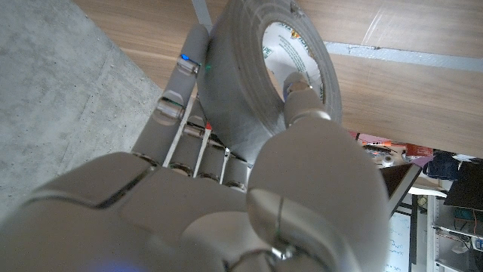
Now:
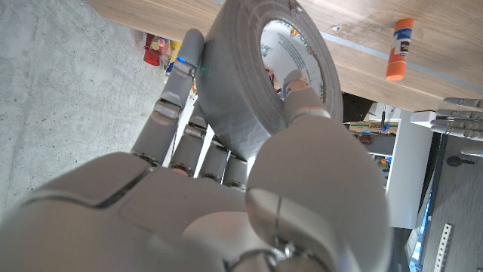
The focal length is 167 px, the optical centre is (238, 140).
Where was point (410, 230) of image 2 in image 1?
out of view
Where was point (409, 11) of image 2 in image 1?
out of view
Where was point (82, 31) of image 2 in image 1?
[138, 104]
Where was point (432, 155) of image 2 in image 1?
out of view
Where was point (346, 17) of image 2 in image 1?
out of view
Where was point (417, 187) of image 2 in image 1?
out of view
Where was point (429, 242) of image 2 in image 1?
out of view
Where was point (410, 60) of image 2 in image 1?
out of view
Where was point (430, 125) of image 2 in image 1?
out of view
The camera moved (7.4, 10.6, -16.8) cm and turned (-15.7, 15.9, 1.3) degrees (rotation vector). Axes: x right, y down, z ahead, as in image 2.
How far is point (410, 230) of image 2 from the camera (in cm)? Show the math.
Match in image 1: out of view, so can't triangulate
Depth by eye ≈ 175.5 cm
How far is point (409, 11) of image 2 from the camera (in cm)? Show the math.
Match in image 1: out of view, so can't triangulate
Depth by eye ≈ 31.0 cm
